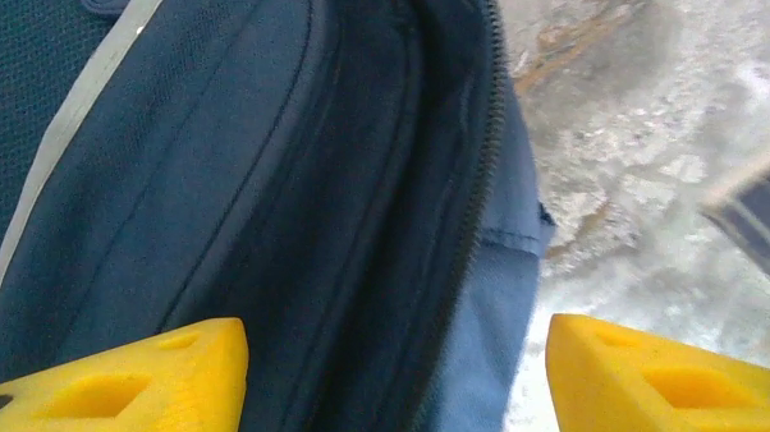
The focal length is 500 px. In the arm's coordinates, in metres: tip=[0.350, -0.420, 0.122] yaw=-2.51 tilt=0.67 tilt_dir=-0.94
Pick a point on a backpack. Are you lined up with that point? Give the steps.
Backpack: pixel (241, 101)
Where the gripper would land if lowered straight down: (387, 301)
Gap right in the picture ≈ -0.038 m
Gap up in the picture ≈ 0.055 m
Picture right, in the arm's axes = (cos(yaw), sin(yaw)) = (cos(-2.51), sin(-2.51)) = (-0.807, -0.590)
Picture up, in the arm's axes = (-sin(yaw), cos(yaw)) = (0.590, -0.807)
Move = gap right × picture right + gap up × picture up = -0.038 × (-0.807, -0.590) + 0.055 × (0.590, -0.807) = (0.063, -0.022) m
Target = tip + move = (0.350, -0.420) + (0.063, -0.022) = (0.413, -0.442) m
Length of the move = √(0.063² + (-0.022)²) = 0.067 m
Lined up (within 0.02 m)? 0.067 ≥ 0.02, so no
